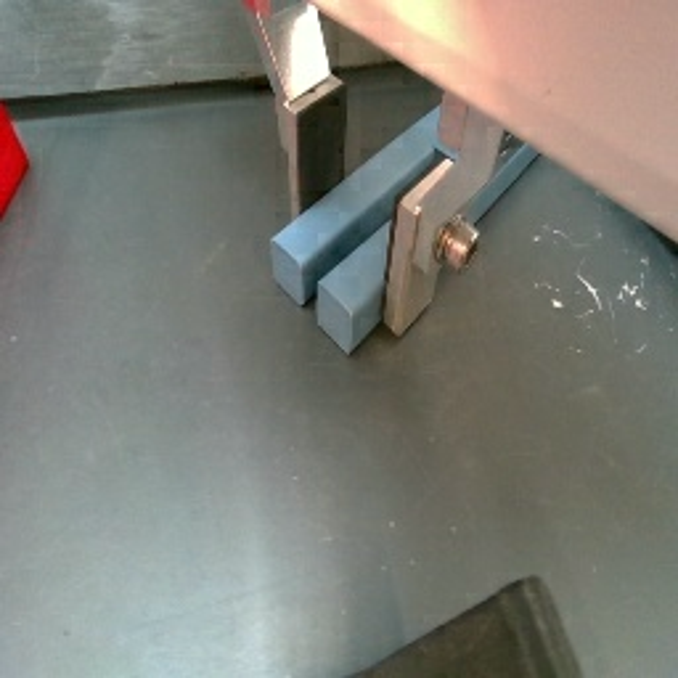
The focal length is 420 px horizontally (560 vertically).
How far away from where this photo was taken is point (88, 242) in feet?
0.528

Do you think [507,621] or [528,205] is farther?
[528,205]

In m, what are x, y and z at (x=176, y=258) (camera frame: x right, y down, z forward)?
(-0.059, -0.024, 0.157)

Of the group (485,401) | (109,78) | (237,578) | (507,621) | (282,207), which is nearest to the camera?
(507,621)

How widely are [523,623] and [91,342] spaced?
135 millimetres

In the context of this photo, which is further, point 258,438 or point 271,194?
point 271,194

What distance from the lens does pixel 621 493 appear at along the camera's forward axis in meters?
0.114

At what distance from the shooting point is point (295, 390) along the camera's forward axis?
12.9 centimetres

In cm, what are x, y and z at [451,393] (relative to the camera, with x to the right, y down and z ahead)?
(3.7, 1.2, 12.9)

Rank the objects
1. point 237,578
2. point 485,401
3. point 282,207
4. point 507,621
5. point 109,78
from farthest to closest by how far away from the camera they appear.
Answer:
point 109,78 > point 282,207 > point 485,401 > point 237,578 > point 507,621

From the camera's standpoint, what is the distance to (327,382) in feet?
0.428

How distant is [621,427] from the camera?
12.4 centimetres

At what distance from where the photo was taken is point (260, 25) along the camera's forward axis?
11.5 centimetres

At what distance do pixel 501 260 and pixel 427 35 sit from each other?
10.4 centimetres

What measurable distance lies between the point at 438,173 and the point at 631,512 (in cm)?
8.6

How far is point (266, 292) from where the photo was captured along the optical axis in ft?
0.489

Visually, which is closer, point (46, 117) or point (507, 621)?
point (507, 621)

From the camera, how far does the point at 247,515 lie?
4.30 inches

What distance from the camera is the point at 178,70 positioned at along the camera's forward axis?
0.207 meters

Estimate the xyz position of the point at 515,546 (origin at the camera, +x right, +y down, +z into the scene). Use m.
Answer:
(0.047, 0.040, 0.106)

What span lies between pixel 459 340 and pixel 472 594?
0.061 metres

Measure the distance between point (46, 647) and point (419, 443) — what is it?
99 millimetres

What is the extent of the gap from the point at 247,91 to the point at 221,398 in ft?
0.487
